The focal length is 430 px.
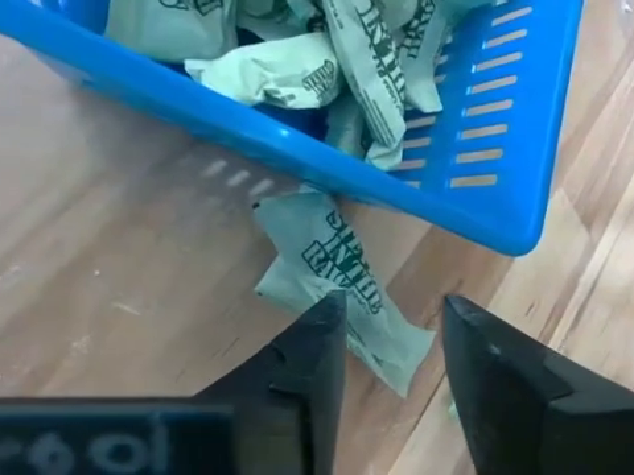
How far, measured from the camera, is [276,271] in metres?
0.120

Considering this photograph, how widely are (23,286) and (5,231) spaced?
1.2cm

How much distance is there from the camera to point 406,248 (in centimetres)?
14.8

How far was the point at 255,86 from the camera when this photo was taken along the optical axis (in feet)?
0.321

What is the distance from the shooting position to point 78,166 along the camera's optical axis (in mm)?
104

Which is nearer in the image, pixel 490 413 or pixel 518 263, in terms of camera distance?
pixel 490 413

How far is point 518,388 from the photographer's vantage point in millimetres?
66

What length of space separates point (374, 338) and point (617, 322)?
0.545 feet

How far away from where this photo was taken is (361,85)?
4.21 inches

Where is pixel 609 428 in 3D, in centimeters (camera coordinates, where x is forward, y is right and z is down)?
(4.5, 3.3, 2.2)

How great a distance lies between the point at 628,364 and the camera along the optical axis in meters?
0.218

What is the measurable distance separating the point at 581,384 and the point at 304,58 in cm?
8.8

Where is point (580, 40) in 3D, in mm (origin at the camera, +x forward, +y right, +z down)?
(201, 132, -99)

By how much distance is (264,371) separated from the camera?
0.068m

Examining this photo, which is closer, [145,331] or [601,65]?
[145,331]

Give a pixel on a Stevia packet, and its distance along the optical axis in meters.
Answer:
[337,269], 0.128 meters

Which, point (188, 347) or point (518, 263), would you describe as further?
point (518, 263)

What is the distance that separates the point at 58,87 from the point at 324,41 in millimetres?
62
